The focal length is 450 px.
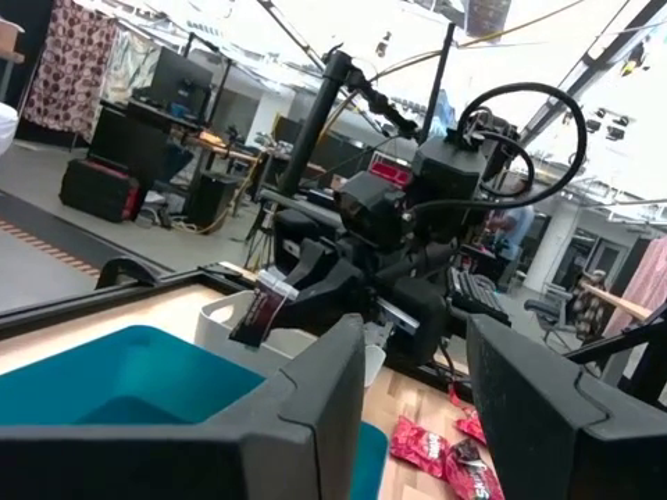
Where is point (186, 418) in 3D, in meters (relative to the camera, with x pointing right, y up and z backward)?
(-0.134, -0.155, -0.425)

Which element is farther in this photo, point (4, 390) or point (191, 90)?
point (191, 90)

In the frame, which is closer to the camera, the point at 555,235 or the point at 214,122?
the point at 555,235

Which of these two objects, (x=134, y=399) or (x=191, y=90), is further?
(x=191, y=90)

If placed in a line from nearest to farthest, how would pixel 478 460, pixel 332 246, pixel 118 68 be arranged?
pixel 332 246, pixel 478 460, pixel 118 68

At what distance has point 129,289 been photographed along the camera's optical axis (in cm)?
62.6

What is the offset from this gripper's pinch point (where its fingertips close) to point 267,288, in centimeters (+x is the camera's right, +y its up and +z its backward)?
(-6.8, -0.8, -23.1)

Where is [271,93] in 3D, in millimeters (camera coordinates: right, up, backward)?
(-646, 1661, -4877)

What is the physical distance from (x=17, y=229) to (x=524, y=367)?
3702 millimetres

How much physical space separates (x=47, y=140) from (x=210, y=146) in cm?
213.4

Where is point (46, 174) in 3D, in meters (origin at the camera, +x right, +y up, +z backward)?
(-2.794, 0.740, -4.663)

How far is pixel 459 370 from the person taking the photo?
2.494 ft

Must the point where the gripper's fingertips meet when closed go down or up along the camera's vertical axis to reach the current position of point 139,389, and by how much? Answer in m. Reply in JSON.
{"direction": "down", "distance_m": 0.109}

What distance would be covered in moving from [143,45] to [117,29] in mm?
281

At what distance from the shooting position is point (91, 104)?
4.698 m

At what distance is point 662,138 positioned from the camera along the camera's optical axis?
13.014ft

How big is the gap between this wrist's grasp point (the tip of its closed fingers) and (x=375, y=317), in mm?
250

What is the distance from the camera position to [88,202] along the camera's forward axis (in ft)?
13.130

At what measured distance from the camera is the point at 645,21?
2611 mm

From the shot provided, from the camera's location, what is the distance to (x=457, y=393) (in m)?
0.705

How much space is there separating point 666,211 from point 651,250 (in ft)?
1.680

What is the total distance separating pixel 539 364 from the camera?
74mm

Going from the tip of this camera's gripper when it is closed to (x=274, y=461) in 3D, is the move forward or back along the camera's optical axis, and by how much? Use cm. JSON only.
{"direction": "back", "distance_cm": 6.4}

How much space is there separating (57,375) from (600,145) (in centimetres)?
486.2

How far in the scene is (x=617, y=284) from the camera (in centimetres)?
421.6

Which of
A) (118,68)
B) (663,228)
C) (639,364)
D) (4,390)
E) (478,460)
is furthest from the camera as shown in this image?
(118,68)

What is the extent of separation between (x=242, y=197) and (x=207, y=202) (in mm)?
791
